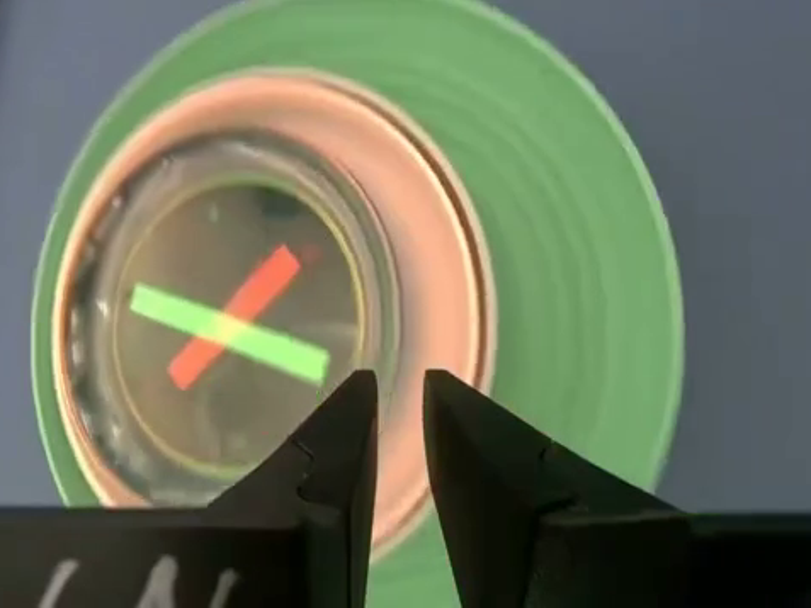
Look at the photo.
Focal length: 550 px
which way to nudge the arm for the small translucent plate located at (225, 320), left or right Left.
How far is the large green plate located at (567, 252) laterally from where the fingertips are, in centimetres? 6.2 cm to the right.
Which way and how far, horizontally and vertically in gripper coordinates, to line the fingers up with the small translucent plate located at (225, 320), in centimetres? 6.1 cm to the left; 2.6 cm down.
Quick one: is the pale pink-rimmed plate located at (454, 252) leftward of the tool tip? No.
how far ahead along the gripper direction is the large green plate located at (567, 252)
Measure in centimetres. 8.2 cm.
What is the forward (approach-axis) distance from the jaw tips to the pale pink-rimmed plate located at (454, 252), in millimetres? 79 mm.
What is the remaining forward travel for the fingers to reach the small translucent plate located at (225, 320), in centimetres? 11.2 cm.
